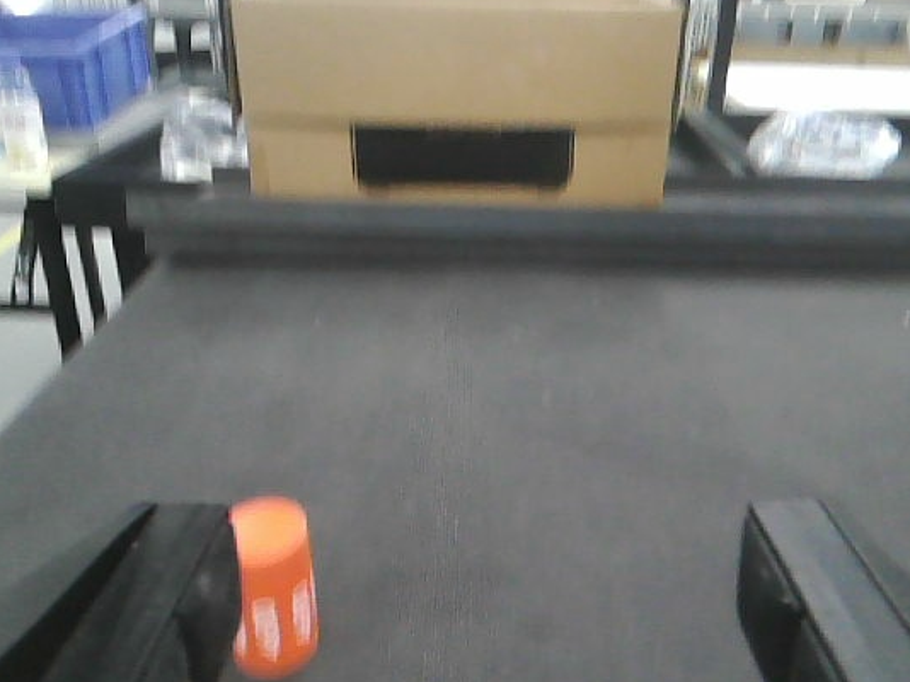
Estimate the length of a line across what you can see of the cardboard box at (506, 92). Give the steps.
Actual span ~ 44.7 cm
Endpoints: (239, 86), (671, 97)
Span in pixels = sqrt((671 - 239)**2 + (97 - 86)**2) = 432 px
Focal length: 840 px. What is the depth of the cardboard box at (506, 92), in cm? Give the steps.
Distance = focal length * actual span / span in pixels = 840 * 44.7 / 432 = 86.9 cm
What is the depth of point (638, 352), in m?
0.768
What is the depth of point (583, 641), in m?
0.465
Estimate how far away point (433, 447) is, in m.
0.625
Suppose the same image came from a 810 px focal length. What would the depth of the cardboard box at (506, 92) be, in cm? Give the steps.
Distance = focal length * actual span / span in pixels = 810 * 44.7 / 432 = 83.8 cm
